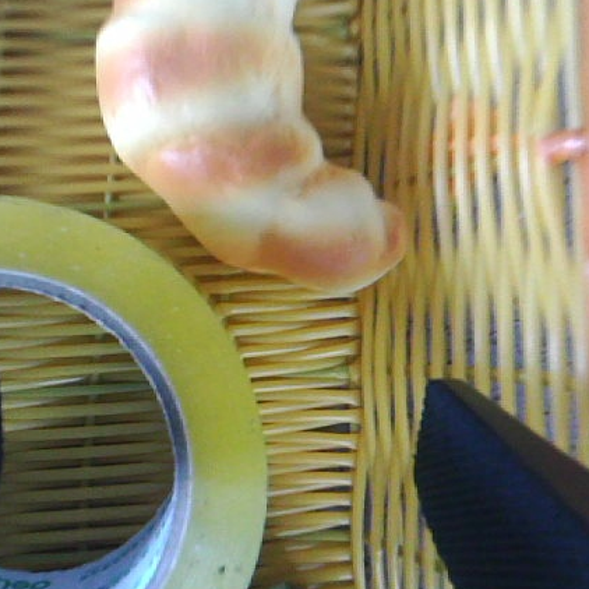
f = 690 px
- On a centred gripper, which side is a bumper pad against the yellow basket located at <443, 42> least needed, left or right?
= left
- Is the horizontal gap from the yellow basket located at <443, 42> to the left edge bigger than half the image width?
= yes
